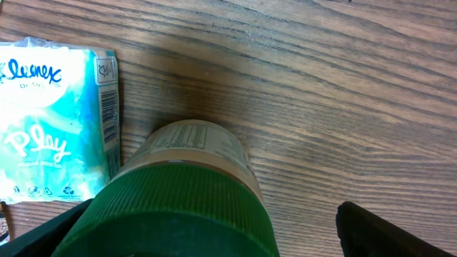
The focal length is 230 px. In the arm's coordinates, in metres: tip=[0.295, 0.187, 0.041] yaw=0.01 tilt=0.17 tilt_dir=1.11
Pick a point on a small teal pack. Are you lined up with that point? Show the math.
Small teal pack: pixel (59, 91)
Spot straight below the gripper: (220, 163)
Gap right in the image ≈ -0.072 m
Gap up in the image ≈ 0.047 m
Image right, in the arm's axes = (cos(yaw), sin(yaw)) = (cos(0.01), sin(0.01)) = (1.000, 0.010)
Image up, in the arm's axes = (-sin(yaw), cos(yaw)) = (-0.010, 1.000)
Move = gap right · image right + gap up · image up = -0.072 · (1.000, 0.010) + 0.047 · (-0.010, 1.000) = (-0.072, 0.046) m
Target = tip + move = (0.295, 0.187) + (-0.072, 0.046) = (0.223, 0.233) m
Length of the move = √((-0.072)² + 0.046²) = 0.085 m
Lined up (within 0.02 m)? 0.085 ≥ 0.02, so no
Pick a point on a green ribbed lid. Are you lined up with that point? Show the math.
Green ribbed lid: pixel (173, 210)
Spot straight below the gripper: (220, 163)
Gap right in the image ≈ -0.015 m
Gap up in the image ≈ 0.024 m (measured parallel to the ground, though from here the point appears below the landing spot)
Image right, in the arm's axes = (cos(yaw), sin(yaw)) = (cos(0.01), sin(0.01)) = (1.000, 0.010)
Image up, in the arm's axes = (-sin(yaw), cos(yaw)) = (-0.010, 1.000)
Move = gap right · image right + gap up · image up = -0.015 · (1.000, 0.010) + 0.024 · (-0.010, 1.000) = (-0.015, 0.024) m
Target = tip + move = (0.295, 0.187) + (-0.015, 0.024) = (0.280, 0.211) m
Length of the move = √((-0.015)² + 0.024²) = 0.028 m
Lined up (within 0.02 m)? 0.028 ≥ 0.02, so no
